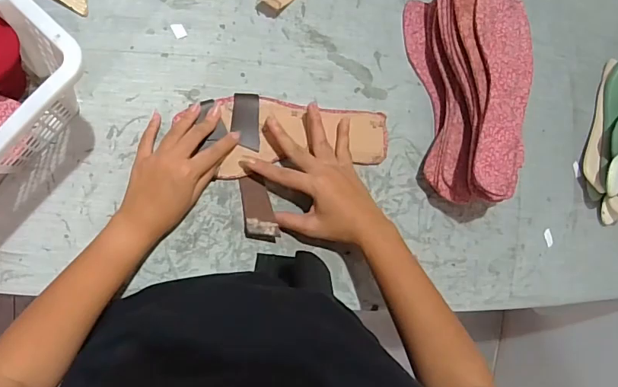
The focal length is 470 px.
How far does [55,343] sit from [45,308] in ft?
0.11

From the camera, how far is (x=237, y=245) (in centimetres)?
49.1

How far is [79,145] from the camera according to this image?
451 mm

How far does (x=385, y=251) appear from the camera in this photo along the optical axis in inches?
17.98

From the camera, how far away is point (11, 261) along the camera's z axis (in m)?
0.42

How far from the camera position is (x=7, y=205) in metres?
0.42

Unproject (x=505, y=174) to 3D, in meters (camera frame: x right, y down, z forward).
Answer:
(0.216, -0.021, 0.478)

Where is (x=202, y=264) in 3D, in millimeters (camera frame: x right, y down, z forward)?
(-110, 74, 477)

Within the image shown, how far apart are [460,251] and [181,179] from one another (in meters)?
0.35

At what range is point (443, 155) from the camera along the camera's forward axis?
0.52 m

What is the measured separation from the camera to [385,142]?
1.766 feet

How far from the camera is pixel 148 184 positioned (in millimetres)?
423

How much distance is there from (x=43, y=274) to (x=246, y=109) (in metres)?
0.28

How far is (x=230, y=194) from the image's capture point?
0.49m

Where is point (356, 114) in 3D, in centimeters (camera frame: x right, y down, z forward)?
(5.7, -8.9, 53.1)
